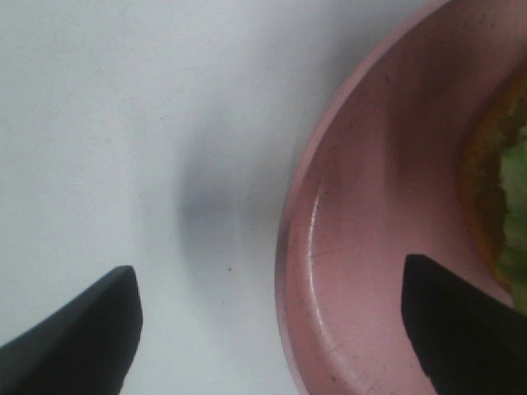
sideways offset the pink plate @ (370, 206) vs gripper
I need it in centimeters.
right 4.3
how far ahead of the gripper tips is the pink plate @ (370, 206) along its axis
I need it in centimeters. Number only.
4.4
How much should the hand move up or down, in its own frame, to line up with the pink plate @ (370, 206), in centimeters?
up 0.6
